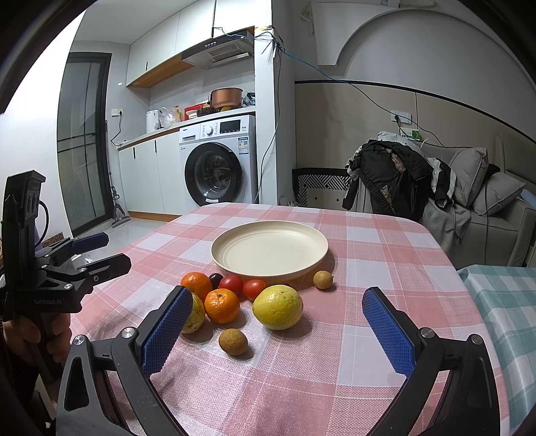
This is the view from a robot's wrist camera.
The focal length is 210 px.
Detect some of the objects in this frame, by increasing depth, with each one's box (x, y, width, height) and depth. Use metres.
yellow lemon: [253, 285, 50, 45], 0.187 m
yellow lemon: [182, 292, 23, 42], 0.188 m
red cherry tomato: [243, 279, 25, 22], 0.240 m
red cherry tomato: [219, 275, 24, 20], 0.250 m
dark purple fruit: [209, 273, 14, 17], 0.264 m
beige round plate: [211, 221, 117, 62], 0.360 m
black jacket: [343, 140, 90, 81], 0.766 m
copper cooking pot: [210, 88, 33, 21], 1.190 m
white washing machine: [179, 115, 79, 97], 1.450 m

